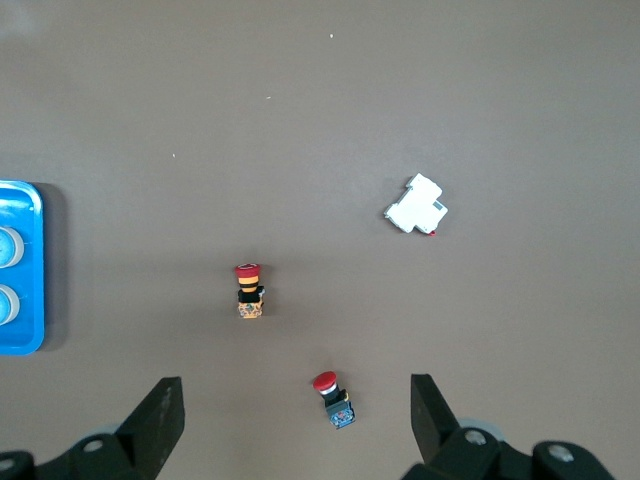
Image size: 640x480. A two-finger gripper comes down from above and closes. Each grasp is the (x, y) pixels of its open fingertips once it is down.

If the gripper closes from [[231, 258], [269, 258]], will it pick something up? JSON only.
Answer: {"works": false, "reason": "slips"}

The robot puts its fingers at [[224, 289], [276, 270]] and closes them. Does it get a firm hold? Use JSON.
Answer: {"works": true}

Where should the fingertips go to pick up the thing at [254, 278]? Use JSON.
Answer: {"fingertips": [[234, 290], [271, 288]]}

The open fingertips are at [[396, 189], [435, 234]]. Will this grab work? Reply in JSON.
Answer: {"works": true}

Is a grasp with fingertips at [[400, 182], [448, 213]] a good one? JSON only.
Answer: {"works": true}

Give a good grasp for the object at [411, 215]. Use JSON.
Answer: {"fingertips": [[397, 188], [438, 230]]}

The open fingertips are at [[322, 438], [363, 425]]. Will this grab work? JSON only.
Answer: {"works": false, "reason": "misses"}

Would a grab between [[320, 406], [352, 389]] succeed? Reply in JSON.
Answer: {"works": true}

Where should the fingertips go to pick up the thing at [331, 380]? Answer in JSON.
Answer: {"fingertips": [[318, 404], [352, 388]]}

